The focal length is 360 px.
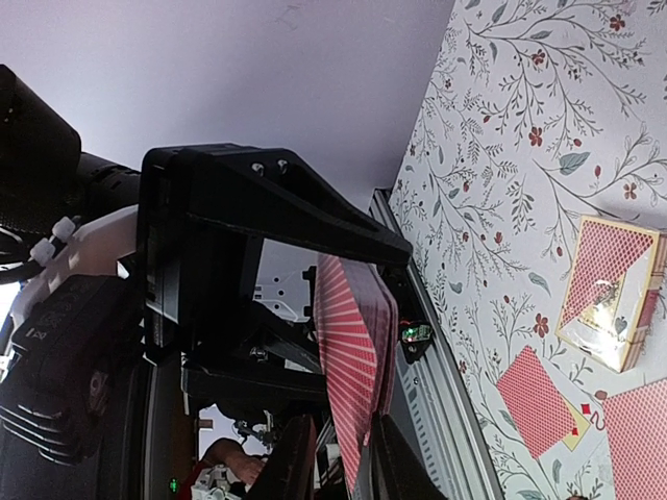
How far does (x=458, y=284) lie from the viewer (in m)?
0.39

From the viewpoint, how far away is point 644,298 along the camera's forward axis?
6.03 inches

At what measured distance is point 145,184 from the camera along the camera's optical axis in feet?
0.39

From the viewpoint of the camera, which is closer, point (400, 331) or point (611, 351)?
point (611, 351)

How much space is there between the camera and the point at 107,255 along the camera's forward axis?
111 mm

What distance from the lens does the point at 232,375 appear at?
13.9 centimetres

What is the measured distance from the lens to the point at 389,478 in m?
0.06

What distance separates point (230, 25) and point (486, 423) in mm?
585

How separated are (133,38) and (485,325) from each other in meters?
0.59

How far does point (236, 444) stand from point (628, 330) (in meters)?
1.08

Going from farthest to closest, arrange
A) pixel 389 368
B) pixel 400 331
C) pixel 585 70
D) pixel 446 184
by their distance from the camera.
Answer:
pixel 400 331 → pixel 446 184 → pixel 585 70 → pixel 389 368

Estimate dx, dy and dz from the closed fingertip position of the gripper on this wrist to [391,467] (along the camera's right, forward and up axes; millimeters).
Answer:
(10, -28, 6)

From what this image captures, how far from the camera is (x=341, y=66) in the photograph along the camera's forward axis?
19.21 inches

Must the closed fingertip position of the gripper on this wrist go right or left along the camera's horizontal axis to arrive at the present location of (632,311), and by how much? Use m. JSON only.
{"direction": "right", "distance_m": 0.177}

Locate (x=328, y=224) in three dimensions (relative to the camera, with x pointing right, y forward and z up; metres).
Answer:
(-0.002, 0.117, 0.008)

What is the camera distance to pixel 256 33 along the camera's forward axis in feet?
1.42

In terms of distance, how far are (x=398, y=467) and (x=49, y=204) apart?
0.17 m

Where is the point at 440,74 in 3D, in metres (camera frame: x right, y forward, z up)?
(0.140, 0.424, 0.233)

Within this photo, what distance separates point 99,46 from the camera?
15.11 inches

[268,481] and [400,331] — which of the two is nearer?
[268,481]

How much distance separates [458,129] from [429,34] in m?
0.20

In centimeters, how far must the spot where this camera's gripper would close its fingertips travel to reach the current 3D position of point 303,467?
2.8

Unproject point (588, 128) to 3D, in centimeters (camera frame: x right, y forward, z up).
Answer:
(19.1, 21.2, 9.1)

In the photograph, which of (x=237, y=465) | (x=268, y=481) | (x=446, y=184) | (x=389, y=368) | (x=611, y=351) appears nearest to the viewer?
(x=268, y=481)

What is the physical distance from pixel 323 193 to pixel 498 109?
0.27 metres

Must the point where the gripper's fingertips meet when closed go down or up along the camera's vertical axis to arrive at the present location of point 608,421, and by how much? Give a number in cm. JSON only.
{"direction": "down", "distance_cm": 6.9}

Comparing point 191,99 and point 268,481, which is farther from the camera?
point 191,99
